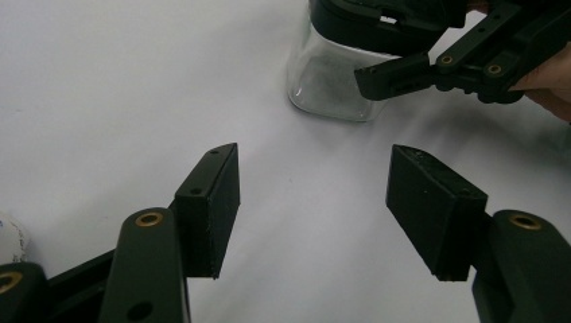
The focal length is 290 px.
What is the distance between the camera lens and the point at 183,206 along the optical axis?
71mm

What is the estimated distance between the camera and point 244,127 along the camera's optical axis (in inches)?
7.78

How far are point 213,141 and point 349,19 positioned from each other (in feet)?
0.349

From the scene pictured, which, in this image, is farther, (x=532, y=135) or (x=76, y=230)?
(x=532, y=135)

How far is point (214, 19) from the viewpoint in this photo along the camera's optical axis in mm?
241

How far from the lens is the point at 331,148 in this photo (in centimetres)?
20.5

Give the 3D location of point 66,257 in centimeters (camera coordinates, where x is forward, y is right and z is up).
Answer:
(14.1, -10.6, -4.7)

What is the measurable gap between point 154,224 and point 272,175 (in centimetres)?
12.1

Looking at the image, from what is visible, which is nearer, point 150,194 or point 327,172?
point 150,194

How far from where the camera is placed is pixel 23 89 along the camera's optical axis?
0.177 meters

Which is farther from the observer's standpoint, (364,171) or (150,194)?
(364,171)

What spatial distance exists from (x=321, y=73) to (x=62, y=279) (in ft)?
0.524

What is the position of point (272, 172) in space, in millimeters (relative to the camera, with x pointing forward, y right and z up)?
(186, -8, -7)

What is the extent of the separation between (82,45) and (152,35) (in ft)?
0.153

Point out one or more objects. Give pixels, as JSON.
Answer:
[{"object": "clear container", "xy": [330, 84]}]

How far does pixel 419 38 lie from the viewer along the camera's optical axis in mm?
155

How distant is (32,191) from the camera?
151 millimetres

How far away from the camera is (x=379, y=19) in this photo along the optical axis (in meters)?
0.145
